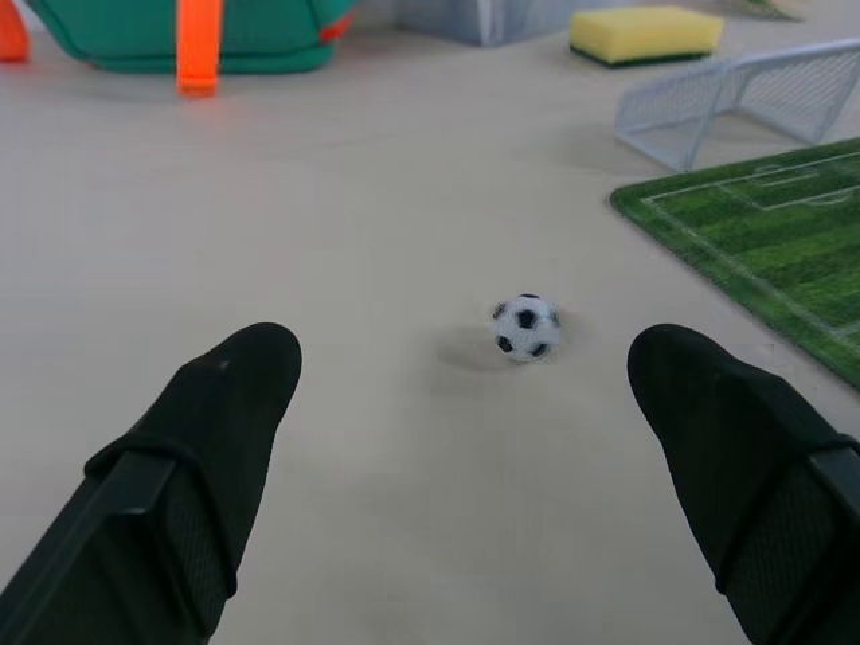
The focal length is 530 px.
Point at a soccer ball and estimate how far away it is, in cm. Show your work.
Pixel: (527, 323)
Opposite edges: (523, 294), (531, 360)
Span in pixels = sqrt((531 - 523)^2 + (360 - 294)^2) = 66 px
Actual span: about 2.2 cm
Distance = focal length * actual span / span in pixels = 530 * 2.2 / 66 = 17.7 cm
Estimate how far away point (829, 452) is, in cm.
6.2
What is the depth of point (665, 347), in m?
0.094
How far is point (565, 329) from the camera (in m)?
0.182
